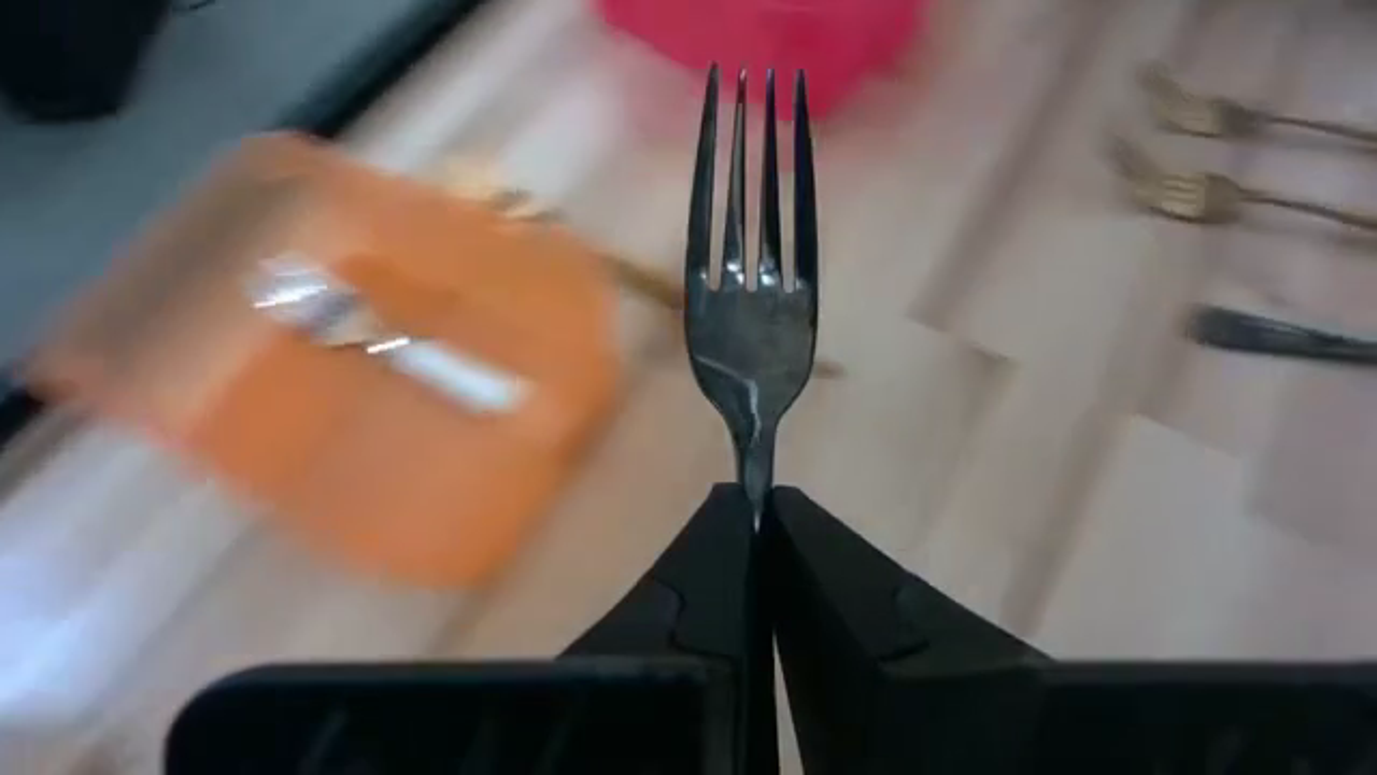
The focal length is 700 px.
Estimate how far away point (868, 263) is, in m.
0.30
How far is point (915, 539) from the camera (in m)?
0.24
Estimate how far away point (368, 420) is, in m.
0.29
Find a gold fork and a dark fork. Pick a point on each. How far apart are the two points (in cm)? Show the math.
Gold fork: pixel (1201, 196), depth ≈ 29.7 cm
Dark fork: pixel (747, 323), depth ≈ 11.1 cm
Gap across the image ≈ 22.2 cm
Depth gap = 29.7 - 11.1 = 18.6 cm
Straight-line distance = √(gap across the image² + depth gap²) = √(22.2² + 18.6²) = 29.0 cm
